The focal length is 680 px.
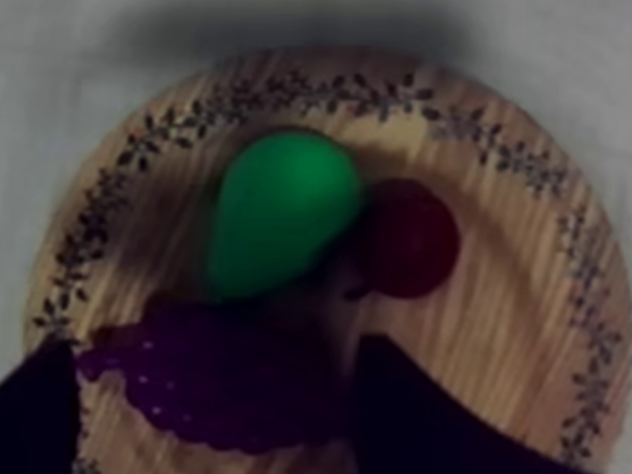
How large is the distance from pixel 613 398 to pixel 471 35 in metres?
0.194

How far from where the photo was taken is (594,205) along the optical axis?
1.005 feet

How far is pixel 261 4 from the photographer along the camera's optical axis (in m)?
0.323

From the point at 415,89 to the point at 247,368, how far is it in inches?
5.89

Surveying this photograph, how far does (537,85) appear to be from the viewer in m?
0.318

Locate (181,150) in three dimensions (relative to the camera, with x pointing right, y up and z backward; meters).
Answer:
(-0.065, 0.042, -0.322)

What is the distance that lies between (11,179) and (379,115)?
196 millimetres

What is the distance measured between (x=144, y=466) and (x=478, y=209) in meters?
0.215

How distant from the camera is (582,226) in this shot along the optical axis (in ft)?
1.011

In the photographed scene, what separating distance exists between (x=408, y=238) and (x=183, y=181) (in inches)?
4.55

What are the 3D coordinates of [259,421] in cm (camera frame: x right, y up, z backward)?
(-2.4, -8.2, -29.1)

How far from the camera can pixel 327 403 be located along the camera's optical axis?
0.979 feet

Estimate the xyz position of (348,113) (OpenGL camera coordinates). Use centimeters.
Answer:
(1.5, 5.8, -31.6)

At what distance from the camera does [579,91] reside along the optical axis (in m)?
0.317

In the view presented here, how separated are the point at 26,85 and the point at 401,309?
22.8cm

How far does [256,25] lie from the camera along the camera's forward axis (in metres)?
0.324

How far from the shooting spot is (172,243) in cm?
32.9

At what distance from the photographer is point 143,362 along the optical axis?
0.948 ft
